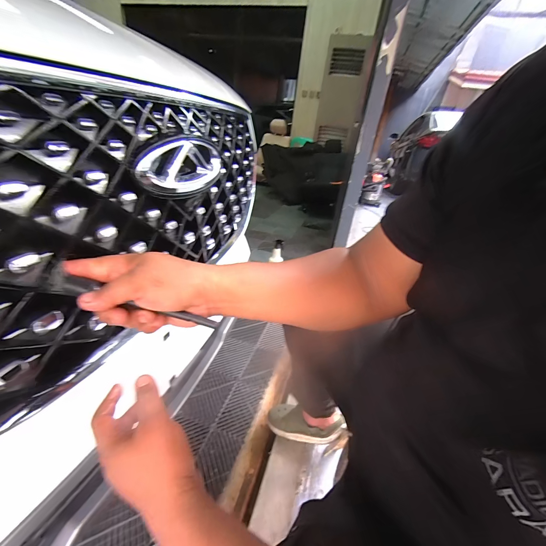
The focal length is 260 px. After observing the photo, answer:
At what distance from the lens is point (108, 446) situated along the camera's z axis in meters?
0.26

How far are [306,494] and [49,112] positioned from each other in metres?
0.99

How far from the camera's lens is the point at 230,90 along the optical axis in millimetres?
699

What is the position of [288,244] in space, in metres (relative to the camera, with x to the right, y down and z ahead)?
(0.148, -0.261, 2.433)

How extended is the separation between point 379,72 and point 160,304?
79.44 inches

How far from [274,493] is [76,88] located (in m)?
0.96

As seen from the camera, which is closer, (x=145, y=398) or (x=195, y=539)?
(x=195, y=539)

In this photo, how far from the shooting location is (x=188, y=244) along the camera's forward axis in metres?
0.49

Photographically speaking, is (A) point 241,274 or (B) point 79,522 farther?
(B) point 79,522

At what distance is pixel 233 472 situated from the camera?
2.601 ft

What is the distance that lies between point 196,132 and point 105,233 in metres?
0.26

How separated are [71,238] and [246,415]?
0.86 m

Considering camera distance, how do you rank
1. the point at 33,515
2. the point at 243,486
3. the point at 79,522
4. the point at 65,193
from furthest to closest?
the point at 243,486, the point at 79,522, the point at 33,515, the point at 65,193

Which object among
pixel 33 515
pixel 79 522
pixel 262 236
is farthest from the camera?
pixel 262 236

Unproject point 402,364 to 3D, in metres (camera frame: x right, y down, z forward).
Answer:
(0.138, 0.097, 0.278)

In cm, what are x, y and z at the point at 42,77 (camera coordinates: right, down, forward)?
(-21.0, -17.9, 23.8)

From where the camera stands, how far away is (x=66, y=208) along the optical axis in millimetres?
256

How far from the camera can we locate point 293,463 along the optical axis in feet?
2.69

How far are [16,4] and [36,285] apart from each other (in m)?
0.37

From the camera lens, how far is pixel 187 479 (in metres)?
0.24

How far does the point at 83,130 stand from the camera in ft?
0.90

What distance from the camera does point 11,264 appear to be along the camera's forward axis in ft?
0.77
